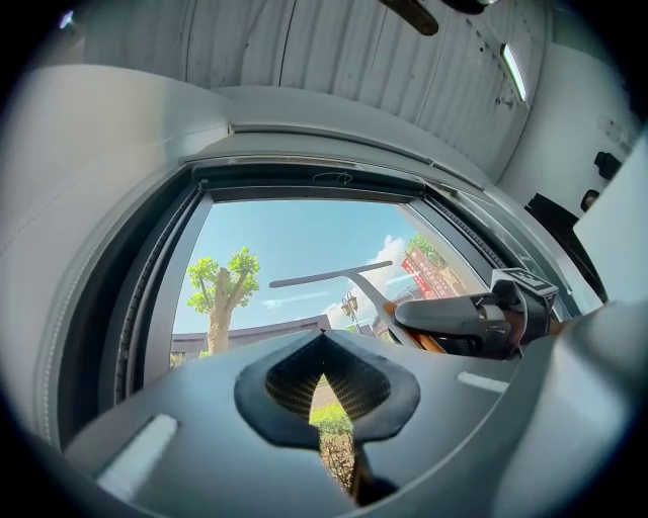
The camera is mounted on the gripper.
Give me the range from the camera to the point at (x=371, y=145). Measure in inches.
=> 37.4 inches
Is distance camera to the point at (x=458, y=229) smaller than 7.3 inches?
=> no
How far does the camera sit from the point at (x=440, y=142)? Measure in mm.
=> 1215 millimetres
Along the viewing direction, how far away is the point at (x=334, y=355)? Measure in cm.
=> 8.6 centimetres
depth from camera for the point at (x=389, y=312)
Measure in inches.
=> 5.4 inches
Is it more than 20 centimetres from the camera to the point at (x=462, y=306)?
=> no
